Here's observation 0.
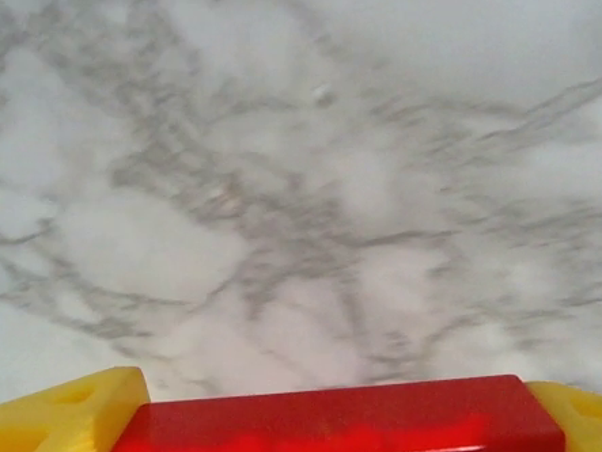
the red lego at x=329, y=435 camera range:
7.3 cm
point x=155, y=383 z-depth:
12.2 cm
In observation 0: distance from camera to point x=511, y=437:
7.0 cm
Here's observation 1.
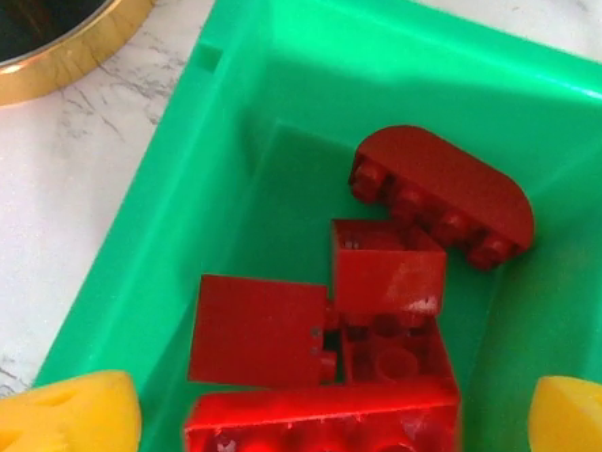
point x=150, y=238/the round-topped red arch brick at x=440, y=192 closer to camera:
point x=150, y=238
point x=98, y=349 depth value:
11.5 cm
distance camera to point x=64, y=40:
19.9 cm
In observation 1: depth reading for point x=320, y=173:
20.5 cm
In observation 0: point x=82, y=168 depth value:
11.6 cm
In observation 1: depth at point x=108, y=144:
21.0 cm
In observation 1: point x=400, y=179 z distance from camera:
17.3 cm
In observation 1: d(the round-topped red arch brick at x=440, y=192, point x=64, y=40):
14.6 cm
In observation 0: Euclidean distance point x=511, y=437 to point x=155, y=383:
8.1 cm
